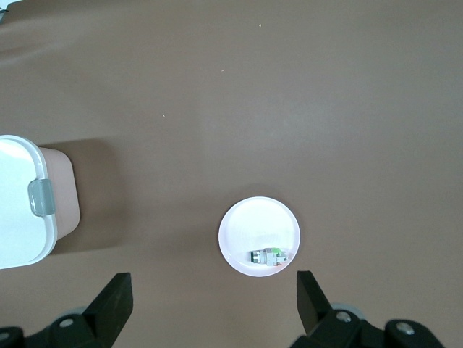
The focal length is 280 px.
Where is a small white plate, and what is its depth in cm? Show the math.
Position in the image: (259, 222)
Opposite edges: (236, 270), (281, 203)
Span in pixels = √((281 - 236)² + (270 - 203)²) = 81 px
Actual span ≈ 18.4 cm
Depth = focal length · actual span / span in pixels = 280 · 18.4 / 81 = 63.6 cm
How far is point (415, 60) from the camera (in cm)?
61.5
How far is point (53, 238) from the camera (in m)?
0.505
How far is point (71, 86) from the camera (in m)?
0.629
